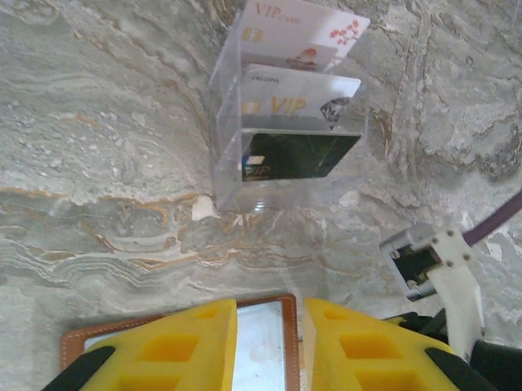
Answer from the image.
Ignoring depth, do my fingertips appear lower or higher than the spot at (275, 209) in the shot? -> Lower
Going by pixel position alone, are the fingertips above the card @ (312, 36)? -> No
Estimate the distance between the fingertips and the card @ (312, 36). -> Approx. 18.2 centimeters
